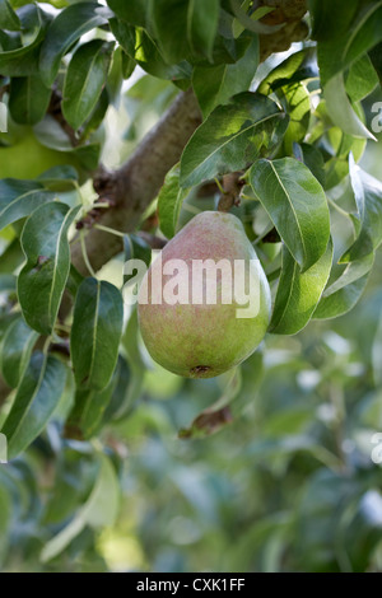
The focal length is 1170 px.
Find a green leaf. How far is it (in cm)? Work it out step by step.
Location: (45, 264)
Endpoints: (37, 331), (54, 202)
Size in the image = √((54 − 37)² + (331 − 202)²) = 130 px
Physical size ≈ 6.9 cm
Distance from the camera = focal length × physical size ÷ size in the image = 1170 × 6.9 ÷ 130 = 62.1 cm
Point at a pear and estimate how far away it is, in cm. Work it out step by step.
Location: (199, 312)
Endpoints: (187, 377), (222, 213)
Size in the image = √((222 − 187)² + (377 − 213)²) = 168 px
Physical size ≈ 8.2 cm
Distance from the camera = focal length × physical size ÷ size in the image = 1170 × 8.2 ÷ 168 = 57.1 cm
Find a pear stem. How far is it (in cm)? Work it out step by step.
Location: (231, 191)
Endpoints: (224, 210), (237, 172)
Size in the image = √((237 − 224)² + (210 − 172)²) = 40 px
Physical size ≈ 2.2 cm
Distance from the camera = focal length × physical size ÷ size in the image = 1170 × 2.2 ÷ 40 = 64.3 cm
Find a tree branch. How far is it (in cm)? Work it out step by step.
Location: (138, 181)
Endpoints: (79, 271), (194, 96)
Size in the image = √((194 − 79)² + (271 − 96)²) = 209 px
Physical size ≈ 13.4 cm
Distance from the camera = focal length × physical size ÷ size in the image = 1170 × 13.4 ÷ 209 = 75.0 cm
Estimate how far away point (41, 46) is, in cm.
66.0
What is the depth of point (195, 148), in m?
0.588
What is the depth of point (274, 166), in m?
0.586
